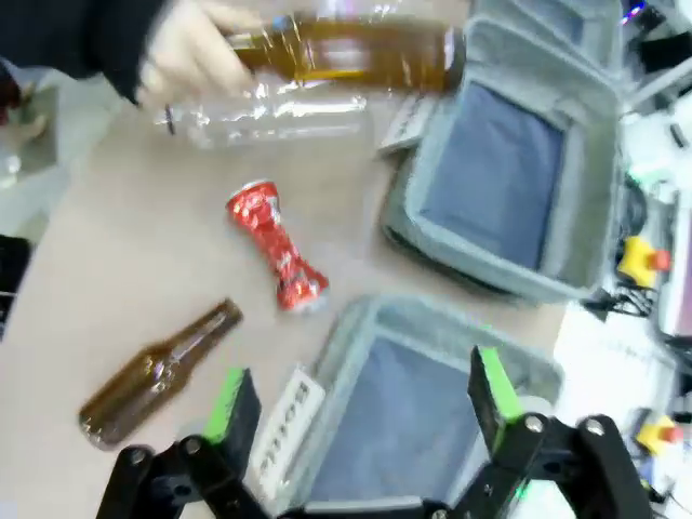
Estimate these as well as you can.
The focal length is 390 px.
[request] What distance is the brown bottle at (346, 55) from the camera at? Give it in millimetres.
[reply] Around 215mm
[request] ok so the point at (183, 386) and the point at (528, 76), which one is further away from the camera in this shot
[reply] The point at (528, 76)
[request] Need depth of the red can at (276, 243) from the camera. Give it in millimetres.
[reply] Around 342mm
[request] What distance is the point at (683, 289) from the camera at? Give it in millimetres.
[reply] Around 605mm
